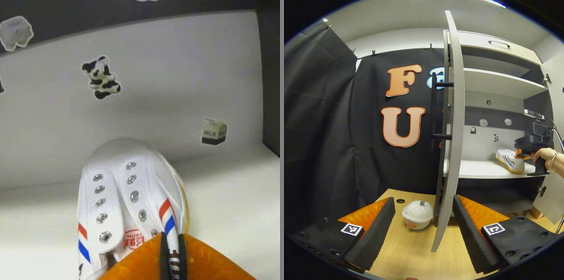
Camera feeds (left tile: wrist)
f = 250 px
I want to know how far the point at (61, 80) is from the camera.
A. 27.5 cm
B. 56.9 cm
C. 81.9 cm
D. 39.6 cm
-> A.
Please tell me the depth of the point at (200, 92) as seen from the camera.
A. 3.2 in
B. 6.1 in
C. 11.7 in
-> C.
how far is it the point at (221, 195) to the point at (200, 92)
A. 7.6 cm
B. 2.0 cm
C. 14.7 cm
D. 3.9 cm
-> C.
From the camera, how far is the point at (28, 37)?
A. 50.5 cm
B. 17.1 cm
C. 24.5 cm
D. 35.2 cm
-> C.
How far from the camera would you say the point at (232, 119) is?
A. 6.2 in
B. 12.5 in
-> B.
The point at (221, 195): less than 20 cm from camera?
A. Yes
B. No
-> B.
